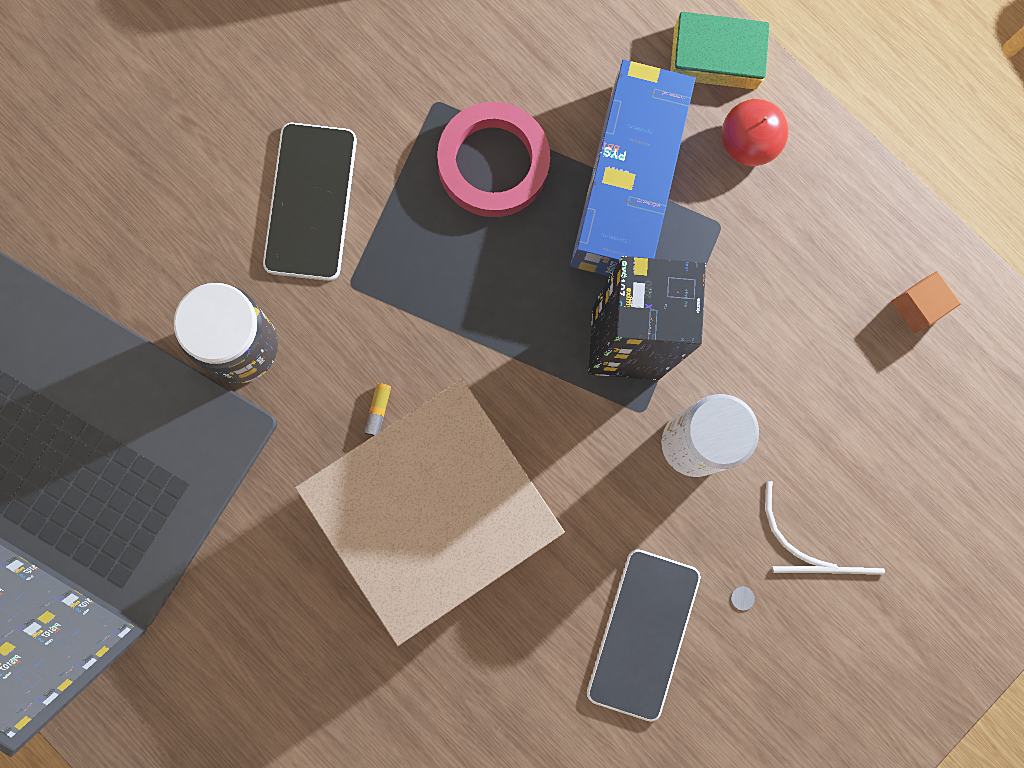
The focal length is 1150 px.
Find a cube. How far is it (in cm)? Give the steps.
Location: (926, 302)
Opposite edges: (903, 317), (948, 287)
Apparent span = √((948 - 903)² + (317 - 287)²) = 54 px
Physical span ≈ 5.0 cm
Depth = focal length × physical span / apparent span = 1150 × 5.0 / 54 = 106.5 cm
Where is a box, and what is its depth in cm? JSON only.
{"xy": [647, 318], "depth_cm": 93.5}
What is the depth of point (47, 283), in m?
1.103
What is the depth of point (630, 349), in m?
0.979
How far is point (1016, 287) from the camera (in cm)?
116.5
